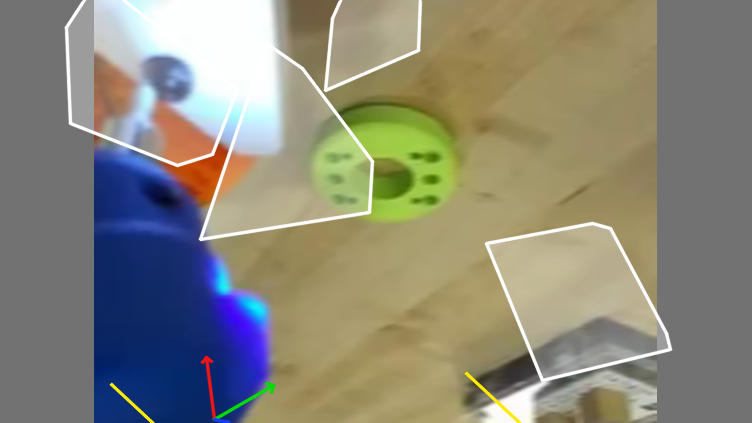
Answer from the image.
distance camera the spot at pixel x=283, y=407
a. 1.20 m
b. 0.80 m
b
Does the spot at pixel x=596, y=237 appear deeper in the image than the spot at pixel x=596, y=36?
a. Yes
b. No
a
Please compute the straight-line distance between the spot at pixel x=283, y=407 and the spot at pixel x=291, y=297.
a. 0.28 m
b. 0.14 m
a
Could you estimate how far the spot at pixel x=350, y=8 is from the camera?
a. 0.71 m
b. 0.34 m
b
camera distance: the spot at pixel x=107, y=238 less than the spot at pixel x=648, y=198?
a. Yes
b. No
a
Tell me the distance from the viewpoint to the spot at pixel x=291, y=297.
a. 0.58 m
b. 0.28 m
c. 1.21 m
a
